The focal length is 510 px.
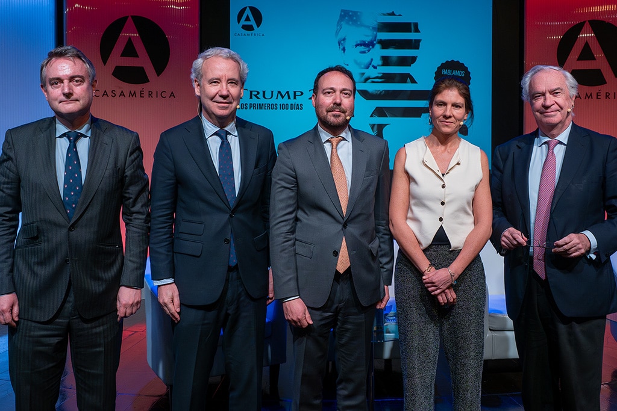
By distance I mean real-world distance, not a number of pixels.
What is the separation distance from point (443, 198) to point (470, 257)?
28 centimetres

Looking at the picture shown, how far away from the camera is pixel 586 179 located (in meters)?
2.27

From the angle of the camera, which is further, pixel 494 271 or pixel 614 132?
pixel 614 132

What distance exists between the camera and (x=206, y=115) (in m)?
2.35

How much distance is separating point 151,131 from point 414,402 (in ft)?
14.9

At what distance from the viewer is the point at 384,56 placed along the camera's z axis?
5660mm

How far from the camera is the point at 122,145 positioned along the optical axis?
216 cm

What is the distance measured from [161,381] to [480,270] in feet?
8.04

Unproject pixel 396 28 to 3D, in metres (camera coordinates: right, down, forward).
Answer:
(0.96, -1.94, 5.63)

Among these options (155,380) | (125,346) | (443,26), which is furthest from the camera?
(443,26)

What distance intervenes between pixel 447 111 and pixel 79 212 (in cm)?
160

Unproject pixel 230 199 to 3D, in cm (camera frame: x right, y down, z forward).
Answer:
(-34, -3, 225)

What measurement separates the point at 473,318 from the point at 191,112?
14.7 feet

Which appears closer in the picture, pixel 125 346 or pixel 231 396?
pixel 231 396

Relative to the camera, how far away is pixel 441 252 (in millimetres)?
2242

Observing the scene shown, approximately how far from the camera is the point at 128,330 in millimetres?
4945

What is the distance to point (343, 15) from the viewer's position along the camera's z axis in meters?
5.63

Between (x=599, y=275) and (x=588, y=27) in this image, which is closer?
(x=599, y=275)

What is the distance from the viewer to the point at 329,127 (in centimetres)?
229

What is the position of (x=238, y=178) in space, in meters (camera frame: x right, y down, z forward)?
(-0.31, -0.12, 2.30)

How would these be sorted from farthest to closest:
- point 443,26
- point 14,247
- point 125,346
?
point 443,26, point 125,346, point 14,247

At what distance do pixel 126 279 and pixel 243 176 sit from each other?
65cm

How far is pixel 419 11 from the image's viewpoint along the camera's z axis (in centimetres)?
563
